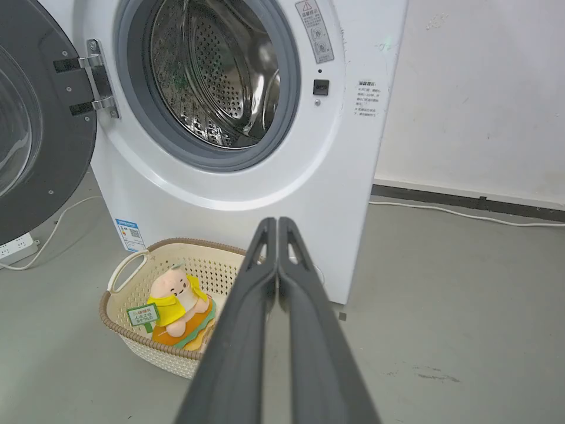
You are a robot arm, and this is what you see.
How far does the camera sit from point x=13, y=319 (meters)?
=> 0.638 meters
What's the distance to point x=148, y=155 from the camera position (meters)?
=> 0.593 meters
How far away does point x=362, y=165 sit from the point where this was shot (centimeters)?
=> 45.4 centimeters
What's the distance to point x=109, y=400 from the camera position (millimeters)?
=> 506 millimeters
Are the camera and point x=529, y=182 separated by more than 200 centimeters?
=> no
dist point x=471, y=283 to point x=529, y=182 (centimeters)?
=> 43.2 centimeters
